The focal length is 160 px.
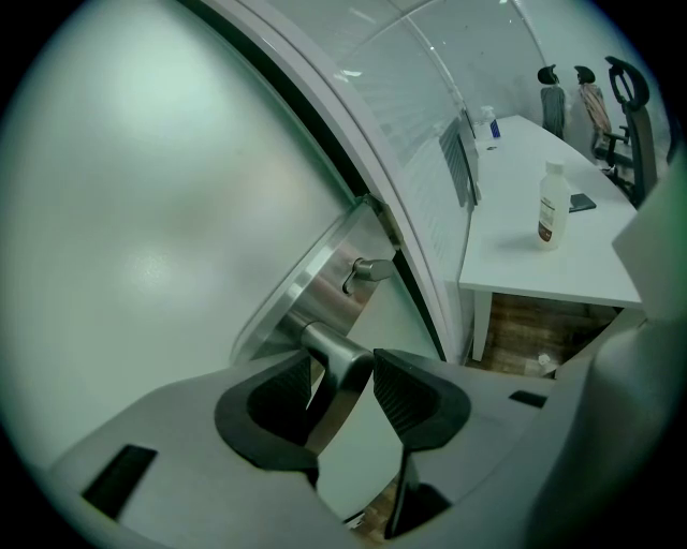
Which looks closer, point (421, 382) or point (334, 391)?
point (421, 382)

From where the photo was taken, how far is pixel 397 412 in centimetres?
6.9

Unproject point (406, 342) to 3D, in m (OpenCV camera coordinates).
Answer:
(0.094, 0.104, 0.226)

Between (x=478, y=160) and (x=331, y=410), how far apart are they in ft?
3.432

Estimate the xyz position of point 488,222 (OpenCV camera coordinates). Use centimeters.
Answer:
(41.9, -14.9, 36.6)

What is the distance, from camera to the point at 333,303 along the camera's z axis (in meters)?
0.113

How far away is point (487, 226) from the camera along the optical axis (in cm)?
36.0

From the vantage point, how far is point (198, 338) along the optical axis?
0.073m

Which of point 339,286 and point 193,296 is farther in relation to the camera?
point 339,286

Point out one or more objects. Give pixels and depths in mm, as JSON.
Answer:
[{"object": "small thumb-turn", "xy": [367, 268], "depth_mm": 114}, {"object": "backplate", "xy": [317, 286], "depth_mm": 107}, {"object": "metal lever handle", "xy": [339, 383], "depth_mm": 82}]

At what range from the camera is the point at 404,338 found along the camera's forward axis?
0.721 ft

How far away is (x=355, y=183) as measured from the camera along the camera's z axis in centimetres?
13.4

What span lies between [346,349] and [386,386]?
3.2 centimetres

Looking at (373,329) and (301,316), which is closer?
(301,316)

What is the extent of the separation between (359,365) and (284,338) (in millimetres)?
51

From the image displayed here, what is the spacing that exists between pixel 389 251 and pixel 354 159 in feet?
0.272

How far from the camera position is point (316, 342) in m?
0.099

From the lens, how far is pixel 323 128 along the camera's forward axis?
104 mm
